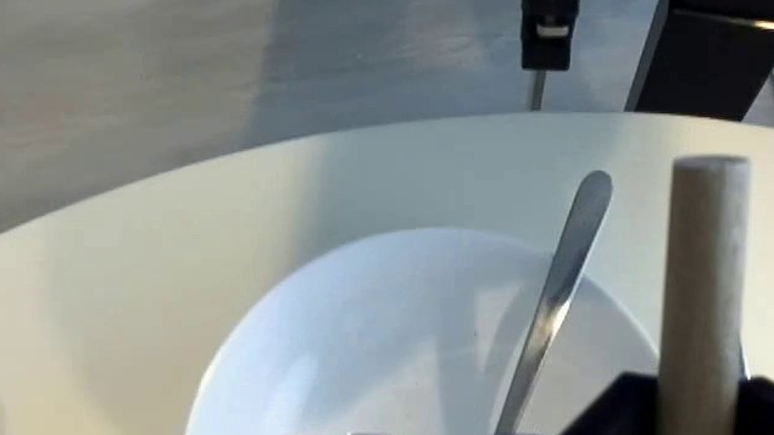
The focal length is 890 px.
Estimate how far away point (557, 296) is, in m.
0.33
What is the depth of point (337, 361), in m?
0.34
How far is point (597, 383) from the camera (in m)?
0.35
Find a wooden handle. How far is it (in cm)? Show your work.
Pixel: (711, 178)
Edges: (658, 379), (738, 384)
Size in the image = √((738 - 658)² + (384 - 379)²) = 80 px
Real size ≈ 1.3 cm
Distance from the camera = focal length × real size / size in the image = 890 × 1.3 / 80 = 14.5 cm
